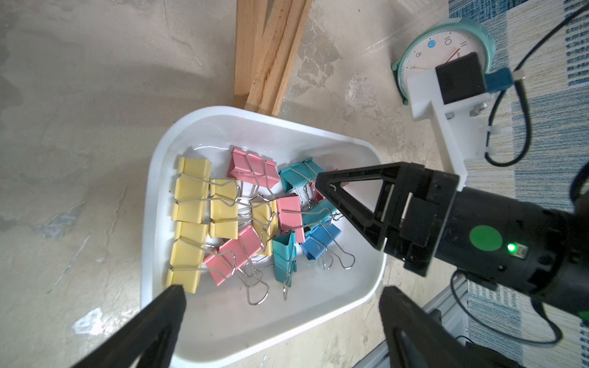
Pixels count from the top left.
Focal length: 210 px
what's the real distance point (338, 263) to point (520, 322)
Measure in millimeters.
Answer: 604
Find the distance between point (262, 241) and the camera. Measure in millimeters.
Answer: 208
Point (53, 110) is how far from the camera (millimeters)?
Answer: 137
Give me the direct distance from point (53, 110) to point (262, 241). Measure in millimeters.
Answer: 181
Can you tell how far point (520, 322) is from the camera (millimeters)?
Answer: 496
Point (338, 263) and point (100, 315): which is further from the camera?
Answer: point (338, 263)
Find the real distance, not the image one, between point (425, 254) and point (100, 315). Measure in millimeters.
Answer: 233
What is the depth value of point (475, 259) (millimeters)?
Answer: 134
